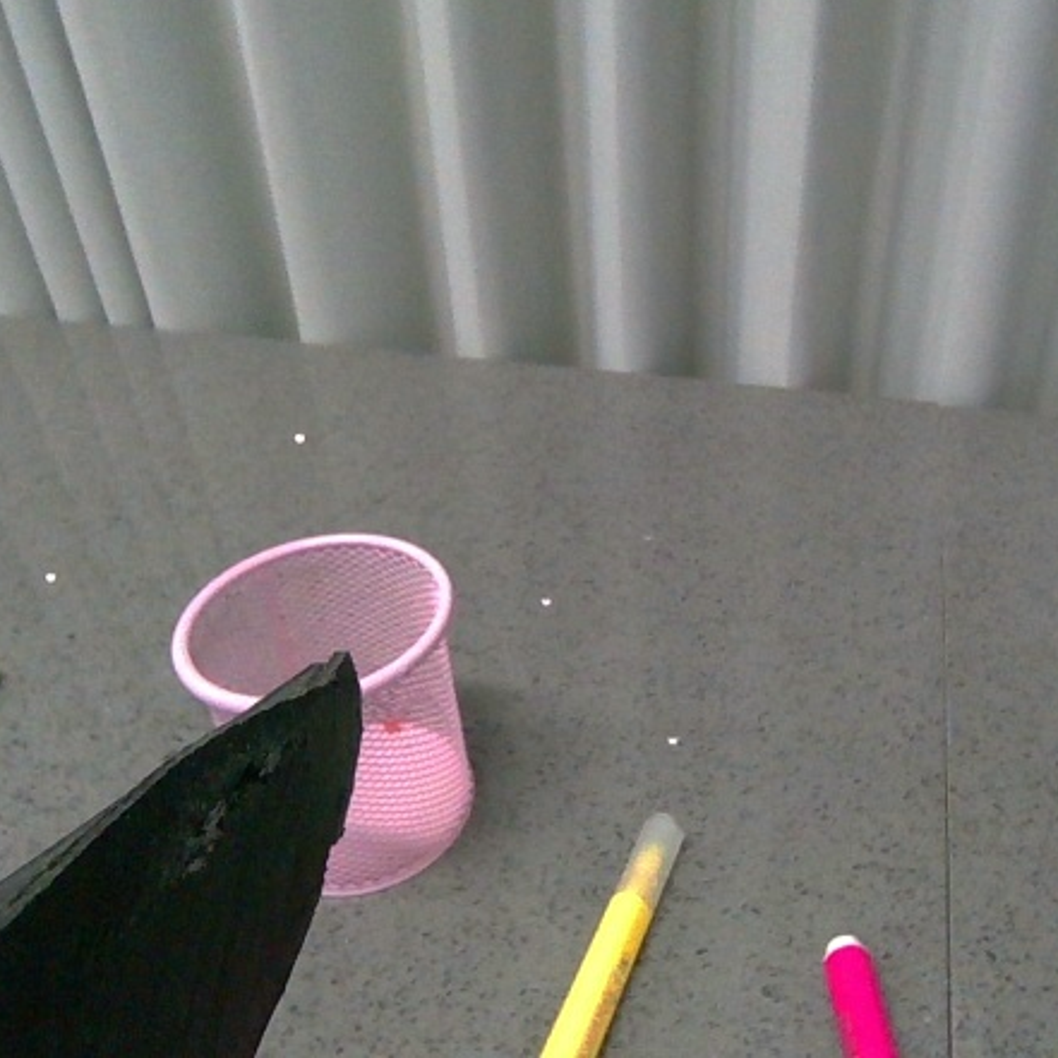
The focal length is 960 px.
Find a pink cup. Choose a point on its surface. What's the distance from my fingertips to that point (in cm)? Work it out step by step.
Where the fingertips would meet: pixel (744, 708), depth: about 10.0 cm
Pink cup: pixel (368, 596), depth: about 35.1 cm
Ahead = object depth - fingertip depth = 35.1 - 10.0 = 25.1 cm
Right of the fingertips: about -11.9 cm
Down from the fingertips: about 1.5 cm
Straight-line distance = sqrt(ahead^2 + right^2 + down^2) = sqrt(25.1^2 + (-11.9)^2 + 1.5^2) = 27.8 cm
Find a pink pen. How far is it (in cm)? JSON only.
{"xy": [848, 963], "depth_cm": 30.2}
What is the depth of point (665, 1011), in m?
0.298
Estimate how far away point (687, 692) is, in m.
0.420
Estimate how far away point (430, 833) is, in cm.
34.0
